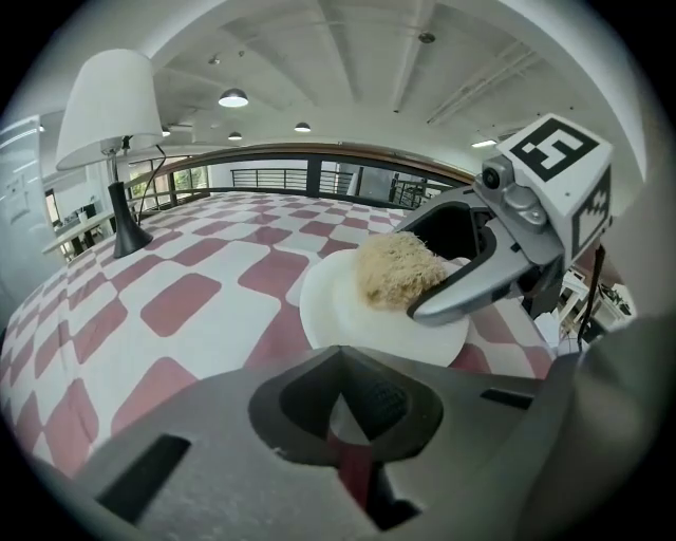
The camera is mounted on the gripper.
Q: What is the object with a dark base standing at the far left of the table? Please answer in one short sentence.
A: It is a table lamp with a white shade.
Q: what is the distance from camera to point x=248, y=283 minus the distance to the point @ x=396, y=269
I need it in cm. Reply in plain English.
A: In this image, point x=248, y=283 is behind the point @ x=396, y=269 by roughly 3.9 centimeters.
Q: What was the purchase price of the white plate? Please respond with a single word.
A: Unknown
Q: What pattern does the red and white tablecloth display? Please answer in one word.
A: Checkered
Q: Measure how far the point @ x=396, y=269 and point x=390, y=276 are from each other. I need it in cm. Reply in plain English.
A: The direct distance between the point @ x=396, y=269 and point x=390, y=276 works out to 0.7 centimeters.
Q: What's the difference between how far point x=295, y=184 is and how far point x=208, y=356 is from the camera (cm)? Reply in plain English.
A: The extra depth of point x=295, y=184 over point x=208, y=356 is 631.1 centimeters.
